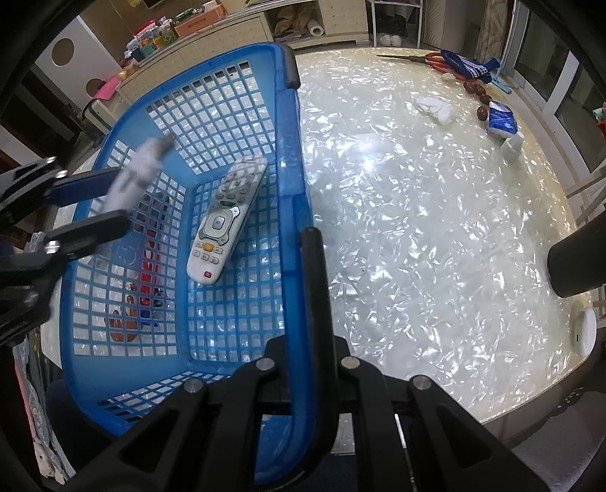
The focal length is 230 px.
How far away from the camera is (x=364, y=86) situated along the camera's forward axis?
0.271 metres

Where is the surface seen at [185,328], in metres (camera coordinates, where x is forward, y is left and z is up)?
(0.209, 0.123, -0.073)

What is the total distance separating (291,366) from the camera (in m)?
0.068

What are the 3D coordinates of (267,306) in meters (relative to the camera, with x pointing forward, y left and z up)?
(0.206, 0.034, -0.045)

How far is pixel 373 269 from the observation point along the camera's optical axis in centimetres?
20.5

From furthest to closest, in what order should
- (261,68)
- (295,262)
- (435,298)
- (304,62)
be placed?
1. (304,62)
2. (435,298)
3. (261,68)
4. (295,262)

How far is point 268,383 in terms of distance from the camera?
0.234 feet

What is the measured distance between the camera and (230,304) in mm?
211

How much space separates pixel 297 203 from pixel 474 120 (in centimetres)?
34.4

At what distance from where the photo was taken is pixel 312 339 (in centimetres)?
6.4

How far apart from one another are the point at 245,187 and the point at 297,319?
0.179 metres

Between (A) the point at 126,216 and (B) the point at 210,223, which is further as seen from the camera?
(B) the point at 210,223

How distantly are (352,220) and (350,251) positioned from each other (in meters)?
0.032

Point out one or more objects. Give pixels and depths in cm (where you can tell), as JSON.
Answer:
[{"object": "brown claw-shaped massager", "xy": [121, 325], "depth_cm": 14.5}, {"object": "basket", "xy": [287, 159], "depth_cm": 8.5}, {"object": "pearly white table", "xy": [416, 226], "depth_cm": 20.7}, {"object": "red strap", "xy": [146, 273], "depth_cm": 18.2}, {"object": "crumpled white tissue", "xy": [434, 108], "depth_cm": 22.8}, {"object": "blue tissue pack", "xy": [502, 123]}]

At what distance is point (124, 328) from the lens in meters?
0.146

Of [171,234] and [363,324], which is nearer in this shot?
[363,324]

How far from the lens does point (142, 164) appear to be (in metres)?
0.099

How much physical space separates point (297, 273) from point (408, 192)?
0.195m
